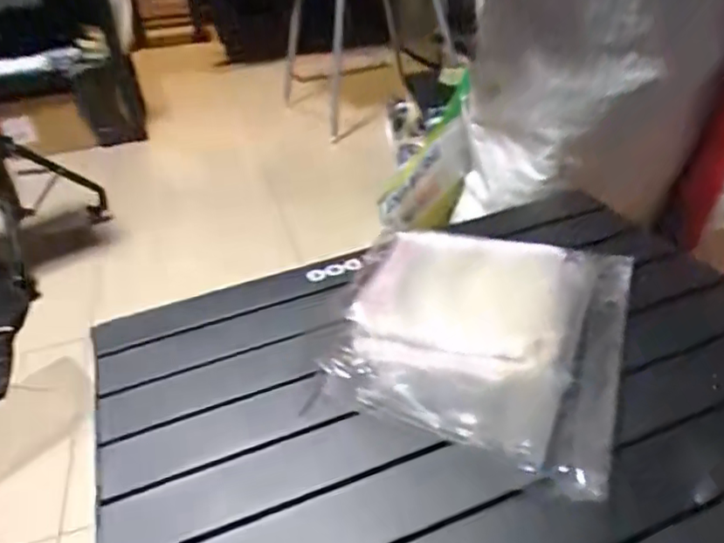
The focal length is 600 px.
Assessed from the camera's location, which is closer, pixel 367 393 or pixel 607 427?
pixel 607 427

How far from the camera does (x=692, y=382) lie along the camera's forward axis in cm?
46.7

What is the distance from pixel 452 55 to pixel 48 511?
166.0 cm

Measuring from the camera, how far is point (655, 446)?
428mm

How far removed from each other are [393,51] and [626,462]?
2513 mm

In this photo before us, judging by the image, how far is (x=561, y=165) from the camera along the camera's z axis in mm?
788

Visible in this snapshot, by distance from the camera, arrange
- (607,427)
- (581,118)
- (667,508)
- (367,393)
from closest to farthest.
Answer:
(667,508)
(607,427)
(367,393)
(581,118)

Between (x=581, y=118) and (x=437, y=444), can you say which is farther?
(x=581, y=118)

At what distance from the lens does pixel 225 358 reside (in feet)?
1.80

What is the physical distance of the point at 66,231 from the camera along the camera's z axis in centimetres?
182.0

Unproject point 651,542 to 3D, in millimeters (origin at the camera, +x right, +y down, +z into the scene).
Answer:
(180, 169, 371)

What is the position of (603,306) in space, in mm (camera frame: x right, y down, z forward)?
(217, 32, 538)

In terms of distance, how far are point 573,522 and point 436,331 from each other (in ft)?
0.65

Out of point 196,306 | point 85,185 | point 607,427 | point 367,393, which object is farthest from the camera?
point 85,185

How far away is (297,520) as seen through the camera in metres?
0.40

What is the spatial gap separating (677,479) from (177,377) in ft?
1.32

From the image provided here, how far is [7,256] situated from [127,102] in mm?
788

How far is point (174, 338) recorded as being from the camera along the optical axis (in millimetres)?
580

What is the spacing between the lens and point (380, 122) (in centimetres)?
217.2

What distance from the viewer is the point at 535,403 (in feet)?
1.50

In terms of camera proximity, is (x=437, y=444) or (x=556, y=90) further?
(x=556, y=90)

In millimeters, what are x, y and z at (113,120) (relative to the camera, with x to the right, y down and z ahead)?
(-928, -566, 2234)

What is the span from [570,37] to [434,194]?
0.51 m
